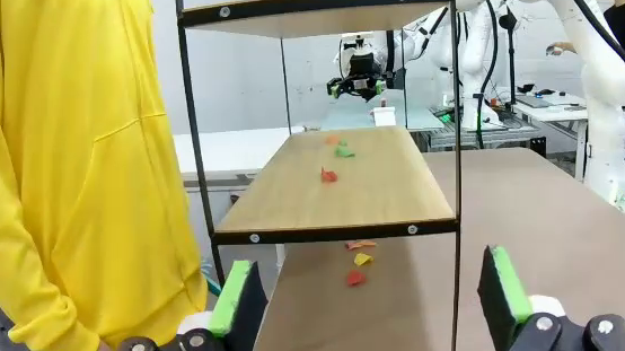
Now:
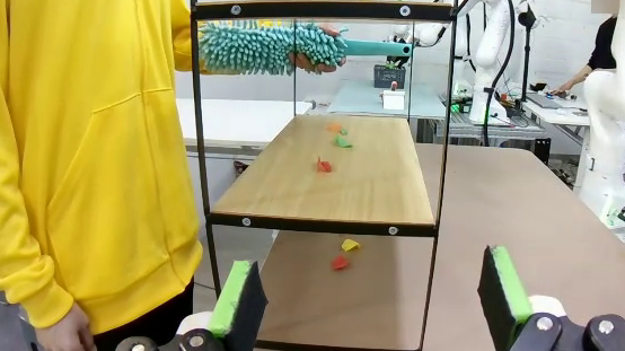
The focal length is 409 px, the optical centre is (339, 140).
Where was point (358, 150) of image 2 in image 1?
[361, 158]
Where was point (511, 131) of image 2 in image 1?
[505, 134]
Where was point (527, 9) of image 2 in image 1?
[507, 12]
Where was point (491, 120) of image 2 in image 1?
[484, 125]
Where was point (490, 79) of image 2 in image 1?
[478, 85]
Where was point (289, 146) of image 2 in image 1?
[289, 161]
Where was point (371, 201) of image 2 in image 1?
[384, 203]
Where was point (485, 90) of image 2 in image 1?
[475, 96]
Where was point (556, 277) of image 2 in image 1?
[578, 265]
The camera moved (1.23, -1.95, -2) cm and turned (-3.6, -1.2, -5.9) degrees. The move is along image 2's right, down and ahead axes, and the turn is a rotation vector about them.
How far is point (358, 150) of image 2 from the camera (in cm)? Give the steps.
Same point in image 1: (361, 158)
Lens distortion: small
With the camera's turn undone = (361, 158) rotated by (3.6, 1.2, 5.9) degrees = (369, 135)
Shift in y = 135 - 150 = -15 px
Pixels from centre = 135 - 140 = -5 px
Depth = (focal length * move down - pixels from centre * move ahead) / shift = (409 * (-1.95) - (-5) * (-2)) / (-15) = (-797.55 - 10) / (-15) = -807.55 / (-15) = 53.8 cm
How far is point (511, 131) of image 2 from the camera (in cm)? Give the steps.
Same point in image 1: (505, 134)
Lens distortion: too large to triangulate
Depth by eye: about 197.6 cm
